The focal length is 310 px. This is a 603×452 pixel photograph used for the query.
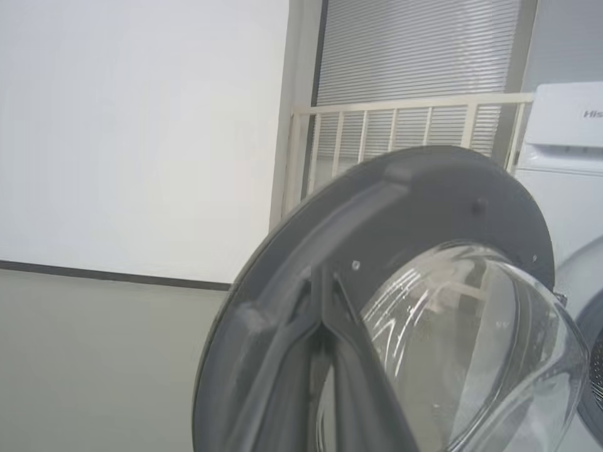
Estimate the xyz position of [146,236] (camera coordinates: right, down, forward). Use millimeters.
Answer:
(-549, 37, 1146)

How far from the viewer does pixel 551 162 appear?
0.401 m

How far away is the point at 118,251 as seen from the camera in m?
1.138

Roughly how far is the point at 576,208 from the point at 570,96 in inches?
6.14

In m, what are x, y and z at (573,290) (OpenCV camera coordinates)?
(0.377, 0.091, 0.387)

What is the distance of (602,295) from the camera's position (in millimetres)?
367

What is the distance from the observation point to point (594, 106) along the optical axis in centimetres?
35.6

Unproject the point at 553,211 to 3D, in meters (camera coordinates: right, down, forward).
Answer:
(0.355, -0.020, 0.397)

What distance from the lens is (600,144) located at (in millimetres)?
352

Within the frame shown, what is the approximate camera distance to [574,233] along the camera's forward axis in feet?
1.237

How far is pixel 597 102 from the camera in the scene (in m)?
0.353

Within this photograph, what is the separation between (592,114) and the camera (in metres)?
0.358

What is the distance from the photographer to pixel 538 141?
407mm
